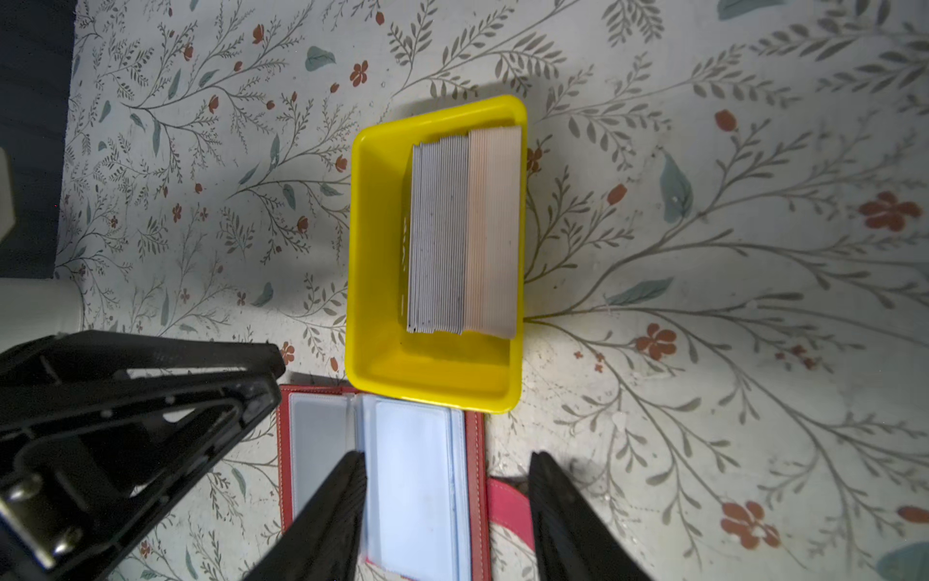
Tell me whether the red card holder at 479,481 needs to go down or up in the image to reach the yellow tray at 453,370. Up.
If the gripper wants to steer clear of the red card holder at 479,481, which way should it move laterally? Left.
